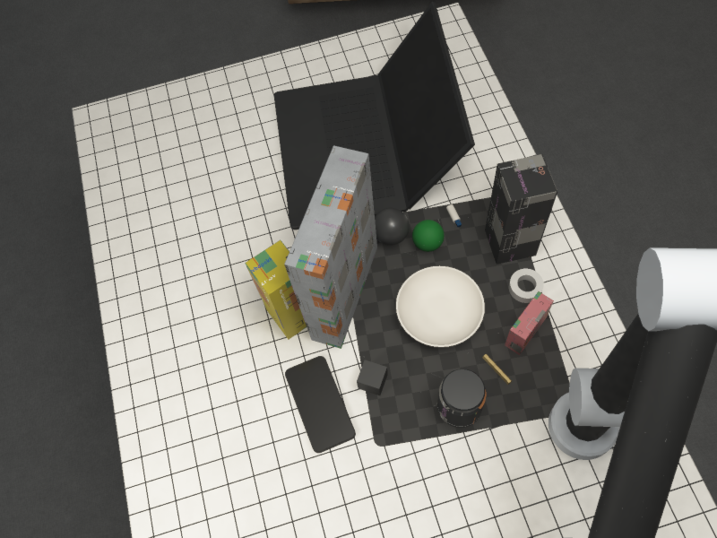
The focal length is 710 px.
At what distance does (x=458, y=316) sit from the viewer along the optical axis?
120.2cm

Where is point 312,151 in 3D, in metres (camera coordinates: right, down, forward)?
(-0.090, -0.227, 1.368)

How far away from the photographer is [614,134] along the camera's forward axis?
2156mm

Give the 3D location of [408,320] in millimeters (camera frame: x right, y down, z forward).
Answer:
(84, 87, 1194)

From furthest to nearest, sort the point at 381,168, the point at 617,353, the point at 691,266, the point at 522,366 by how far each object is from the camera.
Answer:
the point at 381,168 > the point at 522,366 > the point at 617,353 > the point at 691,266

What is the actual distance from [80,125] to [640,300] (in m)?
1.19

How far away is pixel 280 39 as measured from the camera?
7.960 ft

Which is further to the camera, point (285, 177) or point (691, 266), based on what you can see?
point (285, 177)

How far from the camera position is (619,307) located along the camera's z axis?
6.254 ft

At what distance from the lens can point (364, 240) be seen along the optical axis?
1.15 metres

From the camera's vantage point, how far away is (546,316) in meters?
1.17

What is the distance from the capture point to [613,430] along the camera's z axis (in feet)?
3.50

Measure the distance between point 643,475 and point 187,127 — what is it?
1.09m

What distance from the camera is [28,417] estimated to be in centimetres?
188.1

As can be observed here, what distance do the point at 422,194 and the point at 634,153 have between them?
114.0 cm

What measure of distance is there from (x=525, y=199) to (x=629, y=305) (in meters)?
0.99

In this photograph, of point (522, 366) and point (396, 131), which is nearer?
point (522, 366)

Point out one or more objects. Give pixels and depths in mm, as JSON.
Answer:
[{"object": "box", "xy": [277, 288], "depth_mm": 1045}, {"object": "bowl", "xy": [440, 306], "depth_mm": 1212}]
